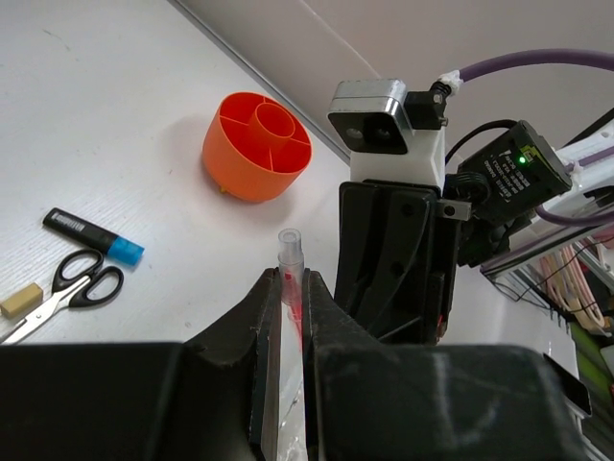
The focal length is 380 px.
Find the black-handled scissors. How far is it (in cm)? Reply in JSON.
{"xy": [75, 288], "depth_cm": 38.8}
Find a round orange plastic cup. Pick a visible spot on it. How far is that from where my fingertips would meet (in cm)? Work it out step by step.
Where the fingertips would meet: pixel (295, 276), depth ≈ 14.9 cm
Round orange plastic cup: pixel (256, 146), depth ≈ 51.9 cm
Ahead = object depth - fingertip depth = 51.9 - 14.9 = 37.0 cm
Right of the fingertips ≈ -6.8 cm
Down from the fingertips ≈ -14.0 cm
Straight-line distance = √(ahead² + right² + down²) = √(37.0² + (-6.8)² + (-14.0)²) = 40.1 cm
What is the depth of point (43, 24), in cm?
53.2
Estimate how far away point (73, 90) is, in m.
0.506
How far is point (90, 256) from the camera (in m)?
0.415
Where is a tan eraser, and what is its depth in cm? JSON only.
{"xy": [29, 298], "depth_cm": 34.9}
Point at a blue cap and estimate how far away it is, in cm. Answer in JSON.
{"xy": [127, 252], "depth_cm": 42.6}
